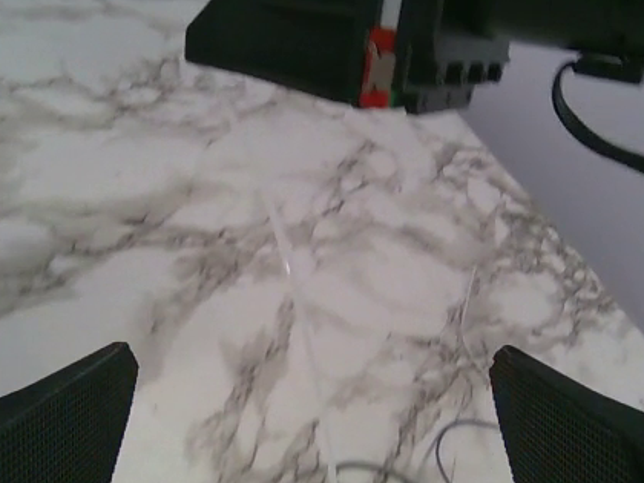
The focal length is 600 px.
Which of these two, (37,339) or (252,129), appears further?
(252,129)

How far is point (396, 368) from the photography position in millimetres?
385

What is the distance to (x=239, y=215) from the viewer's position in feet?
1.284

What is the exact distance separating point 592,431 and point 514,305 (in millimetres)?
423

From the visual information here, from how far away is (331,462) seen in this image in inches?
12.45

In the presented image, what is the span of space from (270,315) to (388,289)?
0.106 meters

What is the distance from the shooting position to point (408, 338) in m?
0.407

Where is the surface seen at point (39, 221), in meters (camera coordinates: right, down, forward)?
(-0.146, -0.010, 0.310)

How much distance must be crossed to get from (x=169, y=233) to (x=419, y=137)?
0.313 m

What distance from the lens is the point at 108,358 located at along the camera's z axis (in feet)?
0.438

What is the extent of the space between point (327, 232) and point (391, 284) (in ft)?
0.196

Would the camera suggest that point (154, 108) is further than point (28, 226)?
Yes

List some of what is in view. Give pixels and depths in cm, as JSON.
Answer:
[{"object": "thin pale strip", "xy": [287, 259], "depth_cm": 39.0}]

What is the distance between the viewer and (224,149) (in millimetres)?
423

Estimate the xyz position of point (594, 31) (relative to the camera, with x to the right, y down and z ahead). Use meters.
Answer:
(0.066, -0.051, 0.148)

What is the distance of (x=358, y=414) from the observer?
345 millimetres

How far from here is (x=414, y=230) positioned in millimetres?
489

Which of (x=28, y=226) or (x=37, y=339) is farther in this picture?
(x=28, y=226)
